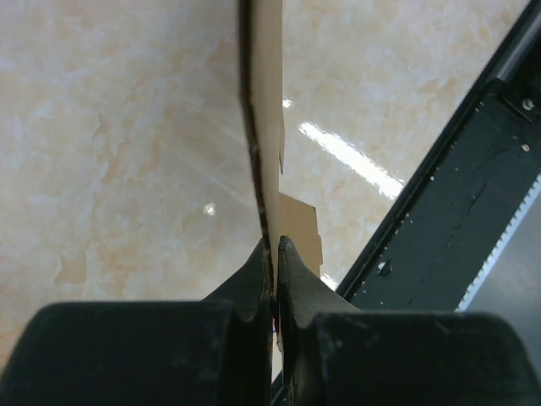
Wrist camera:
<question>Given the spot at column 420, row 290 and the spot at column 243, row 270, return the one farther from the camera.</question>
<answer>The farther one is the spot at column 420, row 290.</answer>
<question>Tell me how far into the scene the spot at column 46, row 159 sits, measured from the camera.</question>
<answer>About 12.8 inches from the camera.</answer>
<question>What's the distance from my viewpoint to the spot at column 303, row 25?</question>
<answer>14.3 inches from the camera.</answer>
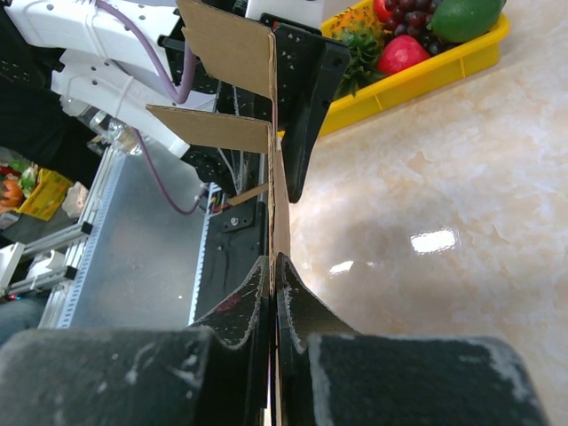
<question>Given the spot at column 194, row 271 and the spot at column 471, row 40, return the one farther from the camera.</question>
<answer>The farther one is the spot at column 194, row 271.</answer>
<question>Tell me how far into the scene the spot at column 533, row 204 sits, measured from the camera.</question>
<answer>About 15.2 inches from the camera.</answer>
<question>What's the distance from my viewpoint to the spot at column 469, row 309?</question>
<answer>14.5 inches from the camera.</answer>
